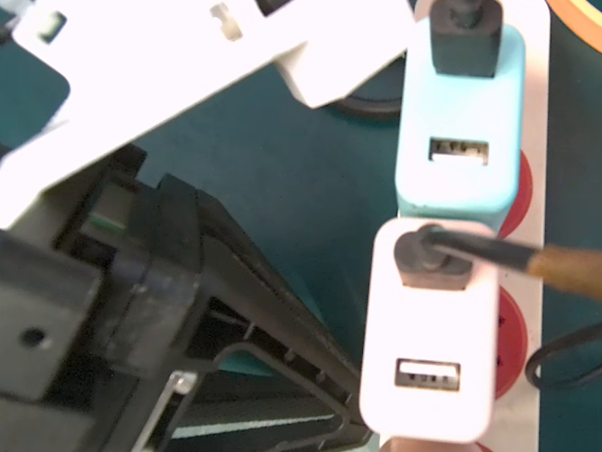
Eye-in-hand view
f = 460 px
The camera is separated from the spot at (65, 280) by 9.7 centimetres.
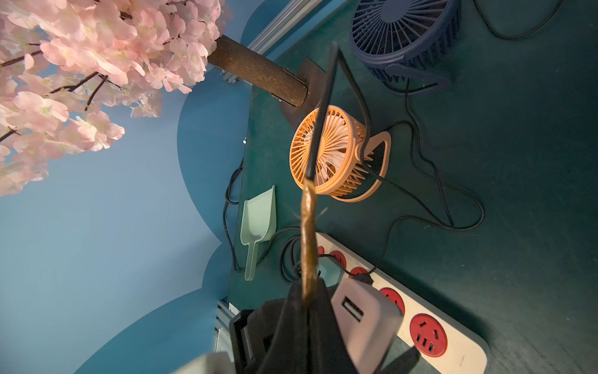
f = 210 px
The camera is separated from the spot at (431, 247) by 27.1 centimetres.
